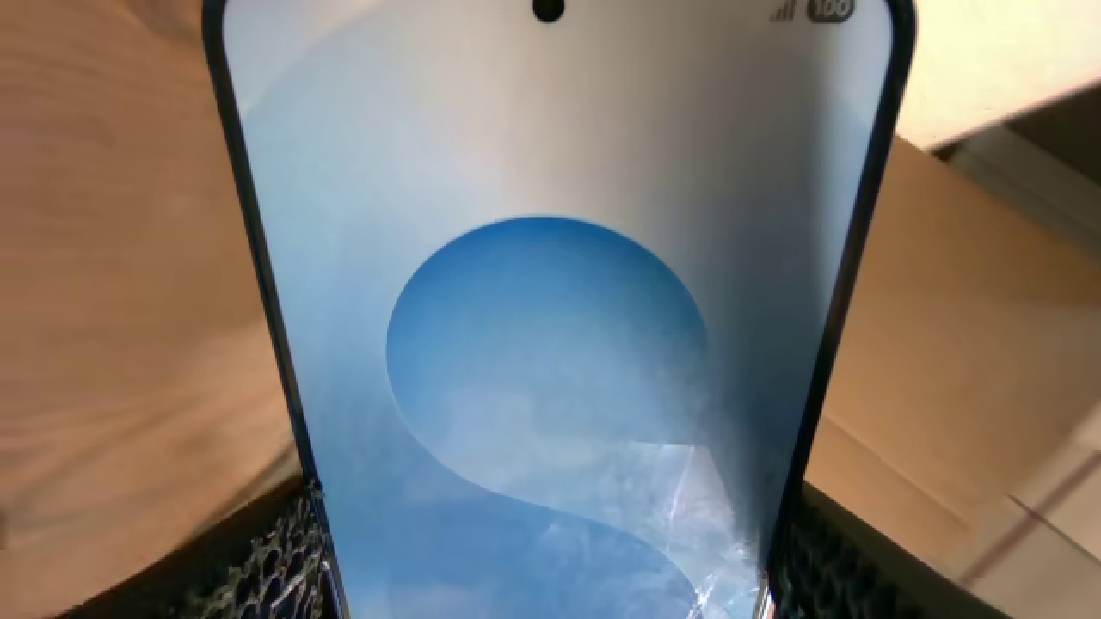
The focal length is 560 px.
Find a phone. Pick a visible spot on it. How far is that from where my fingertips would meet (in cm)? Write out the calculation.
Where the fingertips would meet: at (549, 508), depth ~ 9.5 cm
Phone: at (551, 327), depth ~ 7.4 cm
Ahead = object depth - fingertip depth = 7.4 - 9.5 = -2.1 cm
Right of the fingertips ~ 0.1 cm
Down from the fingertips ~ -3.1 cm
Straight-line distance = sqrt(ahead**2 + right**2 + down**2) = sqrt((-2.1)**2 + 0.1**2 + (-3.1)**2) = 3.7 cm
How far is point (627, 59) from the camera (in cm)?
6.0
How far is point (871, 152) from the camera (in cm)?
6.3
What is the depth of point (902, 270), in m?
0.84
